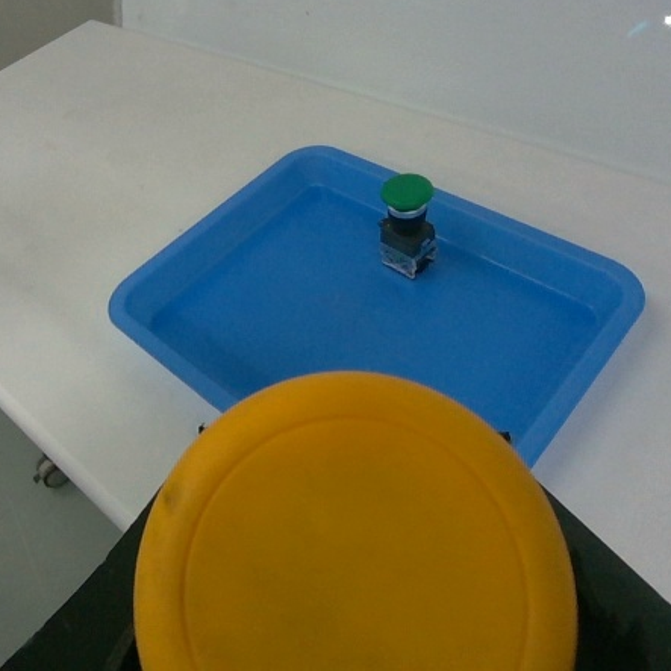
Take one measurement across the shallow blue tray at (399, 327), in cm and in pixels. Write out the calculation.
Actual size ≈ 32.5 cm
Edge pixels: (179, 239), (579, 399)
Apparent size = √((579 - 179)² + (399 - 239)²) = 431 px
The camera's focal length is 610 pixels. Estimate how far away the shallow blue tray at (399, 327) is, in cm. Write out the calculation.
Distance = focal length × actual size / apparent size = 610 × 32.5 / 431 = 46.0 cm
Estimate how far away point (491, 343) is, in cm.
42.4
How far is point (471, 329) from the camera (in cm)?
43.3
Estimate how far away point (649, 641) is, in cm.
6.1
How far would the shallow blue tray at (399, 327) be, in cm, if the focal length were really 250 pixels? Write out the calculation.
Distance = focal length × actual size / apparent size = 250 × 32.5 / 431 = 18.9 cm
